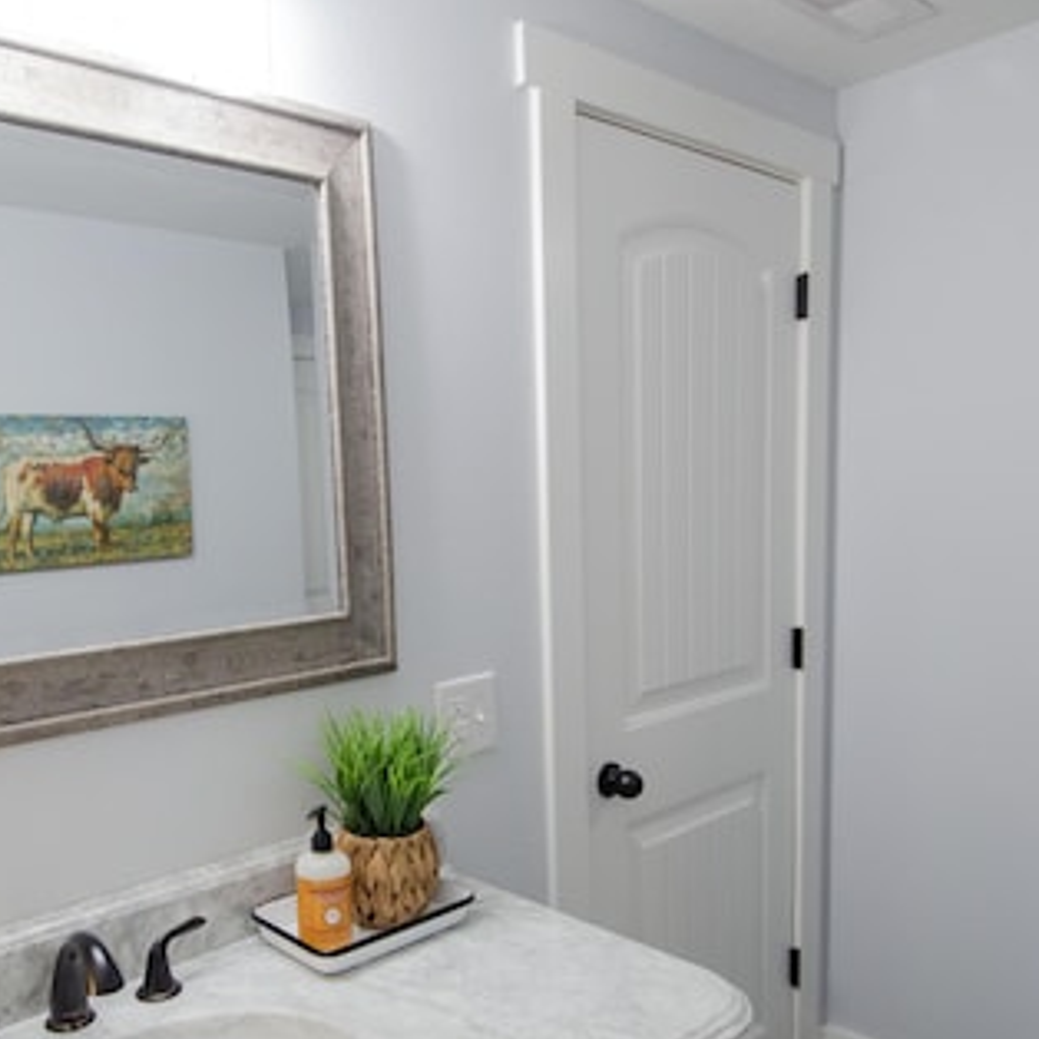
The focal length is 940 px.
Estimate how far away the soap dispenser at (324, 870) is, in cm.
111.7
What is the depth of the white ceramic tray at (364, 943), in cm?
116.2
